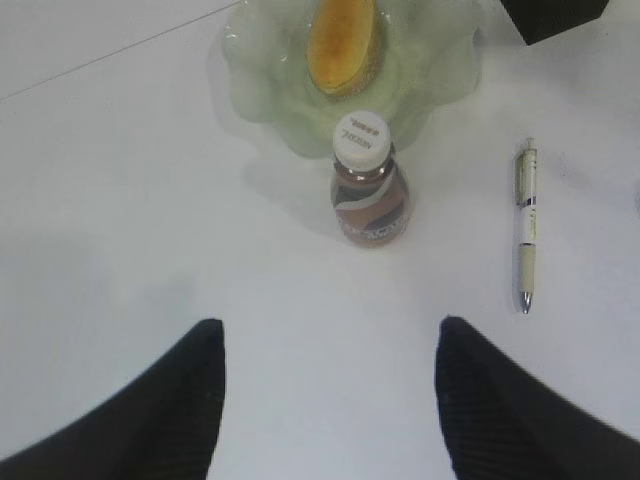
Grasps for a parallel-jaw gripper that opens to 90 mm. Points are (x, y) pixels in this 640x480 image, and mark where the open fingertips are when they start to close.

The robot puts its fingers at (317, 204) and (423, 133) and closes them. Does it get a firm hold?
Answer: Yes

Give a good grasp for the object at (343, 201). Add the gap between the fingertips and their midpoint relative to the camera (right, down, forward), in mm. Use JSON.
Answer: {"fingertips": [[316, 178], [414, 165]], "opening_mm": 59, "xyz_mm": [26, -31, 294]}

